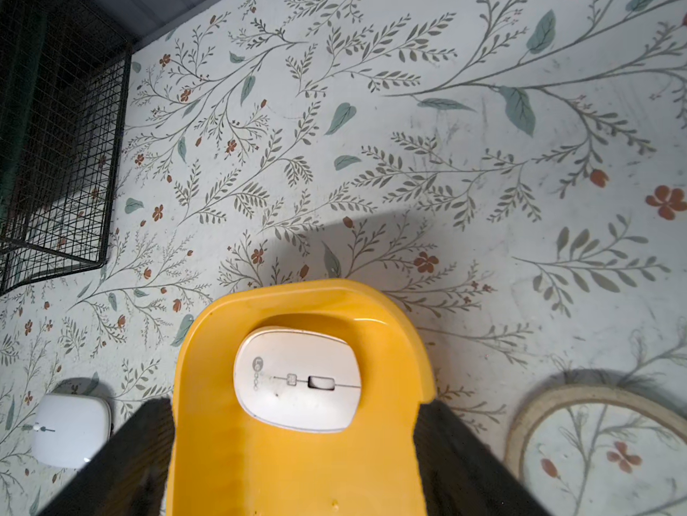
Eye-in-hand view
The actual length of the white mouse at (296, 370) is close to 89 millimeters.
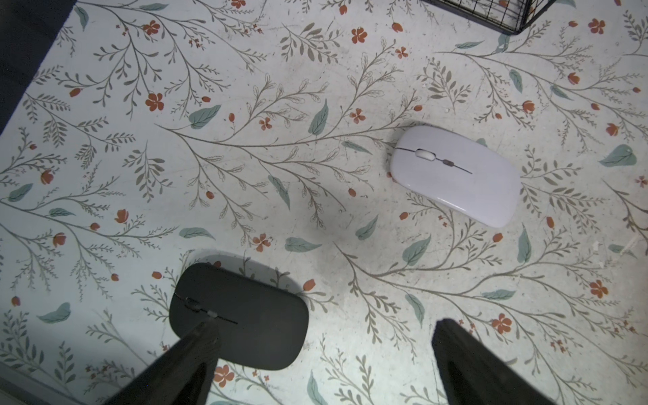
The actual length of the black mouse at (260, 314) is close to 107 millimeters.
